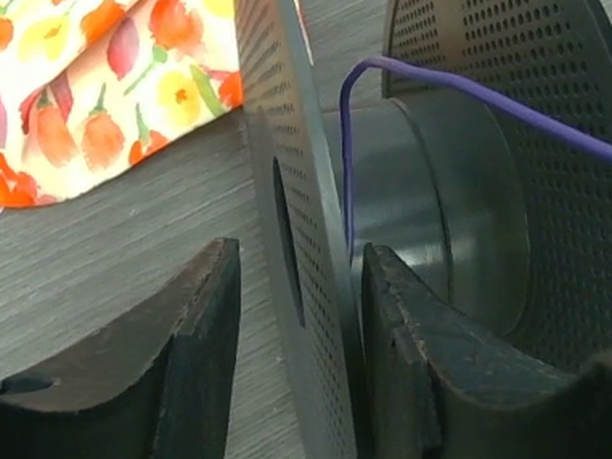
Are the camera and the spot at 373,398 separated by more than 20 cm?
no
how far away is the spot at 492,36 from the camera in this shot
18.2 cm
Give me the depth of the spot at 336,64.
36.1 cm
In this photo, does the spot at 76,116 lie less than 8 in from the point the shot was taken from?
no
